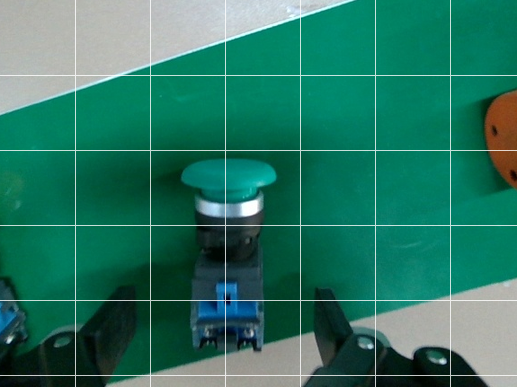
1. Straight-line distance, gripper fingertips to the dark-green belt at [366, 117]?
104mm
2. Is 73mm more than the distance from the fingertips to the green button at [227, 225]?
Yep
